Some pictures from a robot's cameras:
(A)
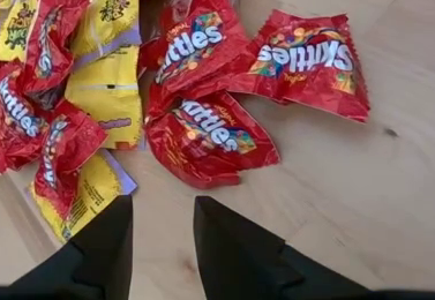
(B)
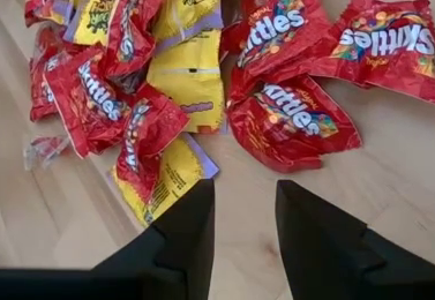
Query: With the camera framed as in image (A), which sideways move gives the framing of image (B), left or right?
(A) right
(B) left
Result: B
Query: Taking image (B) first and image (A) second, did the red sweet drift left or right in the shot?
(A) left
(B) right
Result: A
